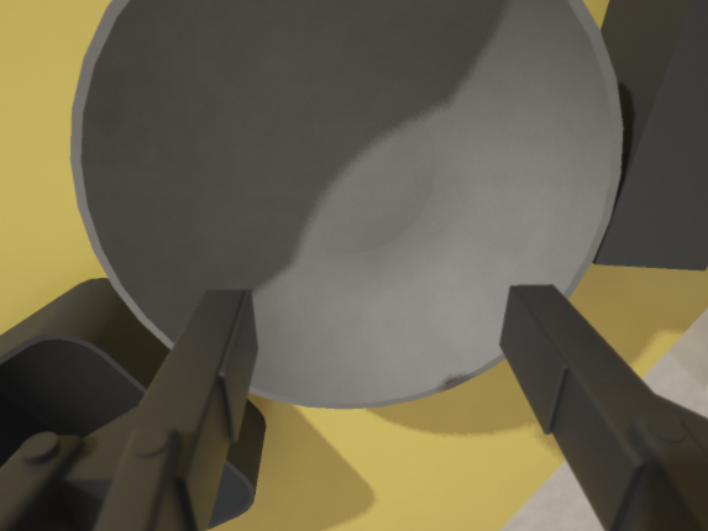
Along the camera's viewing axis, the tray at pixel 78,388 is 9.1 inches out.
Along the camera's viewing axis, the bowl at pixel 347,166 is 7.2 inches out.
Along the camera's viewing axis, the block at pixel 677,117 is 5.5 inches out.
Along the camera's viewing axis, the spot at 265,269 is 7.8 inches out.
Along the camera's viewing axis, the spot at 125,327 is 7.5 inches out.
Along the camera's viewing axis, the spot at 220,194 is 7.2 inches out.
